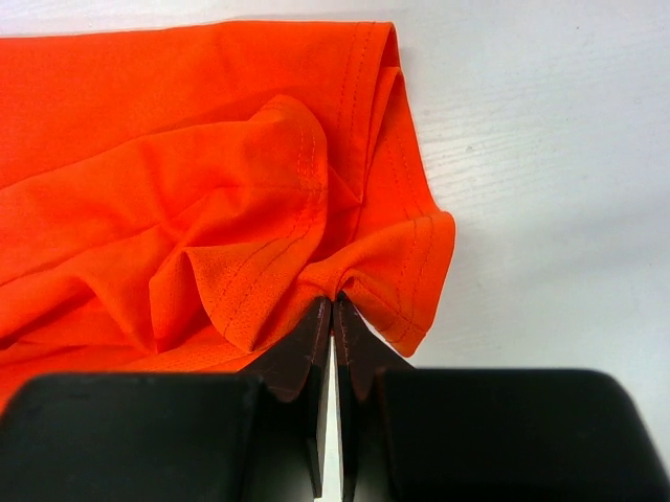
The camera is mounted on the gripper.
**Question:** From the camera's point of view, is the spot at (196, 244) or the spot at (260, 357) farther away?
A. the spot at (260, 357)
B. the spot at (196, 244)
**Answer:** B

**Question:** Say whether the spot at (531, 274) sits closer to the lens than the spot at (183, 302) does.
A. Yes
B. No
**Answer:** B

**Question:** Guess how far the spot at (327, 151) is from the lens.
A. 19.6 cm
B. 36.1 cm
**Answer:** A

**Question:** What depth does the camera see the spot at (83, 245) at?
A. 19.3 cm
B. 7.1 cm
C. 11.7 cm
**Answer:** A

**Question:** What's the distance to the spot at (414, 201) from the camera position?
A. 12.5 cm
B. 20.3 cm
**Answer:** B

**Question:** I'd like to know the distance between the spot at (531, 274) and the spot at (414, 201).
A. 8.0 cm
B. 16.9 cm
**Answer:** A

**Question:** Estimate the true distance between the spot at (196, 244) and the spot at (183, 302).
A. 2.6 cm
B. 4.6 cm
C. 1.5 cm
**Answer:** A

